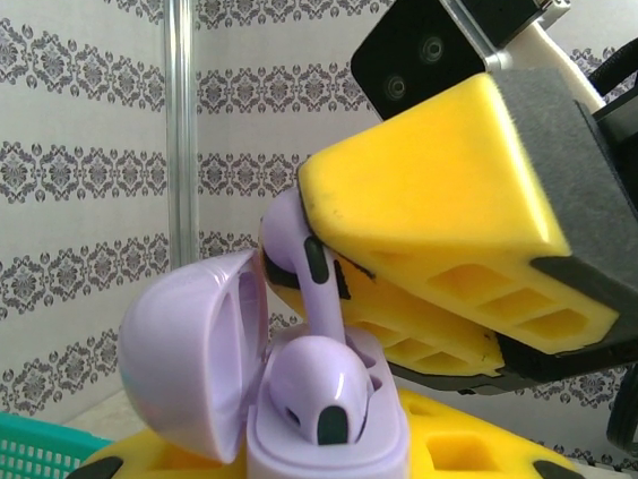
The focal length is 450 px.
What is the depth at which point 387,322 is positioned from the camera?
0.300 feet

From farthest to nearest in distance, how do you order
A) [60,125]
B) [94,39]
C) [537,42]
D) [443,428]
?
1. [94,39]
2. [60,125]
3. [537,42]
4. [443,428]

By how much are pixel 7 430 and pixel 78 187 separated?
315mm

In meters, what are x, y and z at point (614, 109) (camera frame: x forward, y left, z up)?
(0.115, -0.077, 0.034)

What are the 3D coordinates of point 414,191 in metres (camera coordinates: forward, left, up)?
(0.069, -0.015, 0.007)

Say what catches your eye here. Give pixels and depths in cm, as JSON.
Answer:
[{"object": "lilac charging case", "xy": [327, 461], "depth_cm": 4.7}]

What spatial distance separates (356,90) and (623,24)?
1.124 feet

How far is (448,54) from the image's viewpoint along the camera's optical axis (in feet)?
0.471

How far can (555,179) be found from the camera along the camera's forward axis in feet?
0.235

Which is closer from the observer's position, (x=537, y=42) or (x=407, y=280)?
(x=407, y=280)

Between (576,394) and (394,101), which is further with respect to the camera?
(576,394)

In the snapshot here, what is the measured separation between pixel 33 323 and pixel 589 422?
74.8cm

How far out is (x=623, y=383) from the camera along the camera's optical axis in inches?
5.13

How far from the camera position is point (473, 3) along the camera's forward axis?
0.454ft

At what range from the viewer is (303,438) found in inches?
2.00

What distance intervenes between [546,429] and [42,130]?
782mm

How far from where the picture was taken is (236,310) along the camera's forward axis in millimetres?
65

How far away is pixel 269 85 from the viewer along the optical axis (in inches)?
27.82
